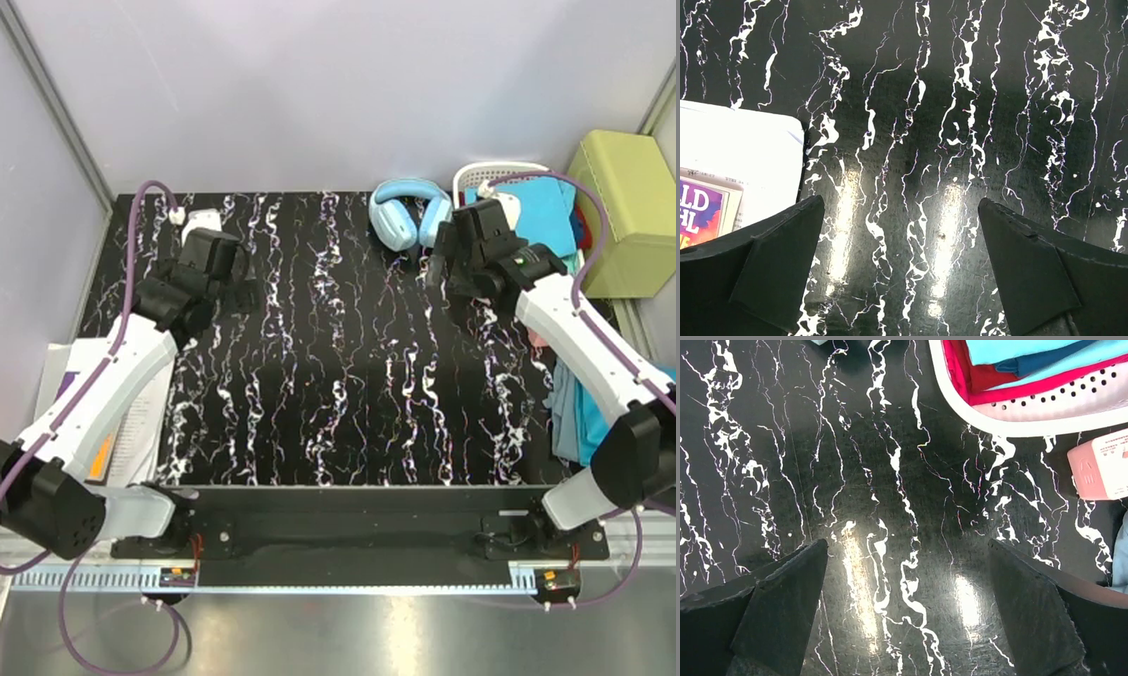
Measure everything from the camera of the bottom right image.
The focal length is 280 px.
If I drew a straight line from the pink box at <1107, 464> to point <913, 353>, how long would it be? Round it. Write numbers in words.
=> Twenty-four centimetres
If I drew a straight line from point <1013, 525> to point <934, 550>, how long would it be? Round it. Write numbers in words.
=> Ten centimetres
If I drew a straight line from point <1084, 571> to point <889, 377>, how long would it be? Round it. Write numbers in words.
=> Thirty-two centimetres
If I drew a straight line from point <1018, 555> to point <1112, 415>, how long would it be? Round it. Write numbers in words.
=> Nineteen centimetres
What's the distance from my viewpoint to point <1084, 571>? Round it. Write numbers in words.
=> Thirty-two centimetres
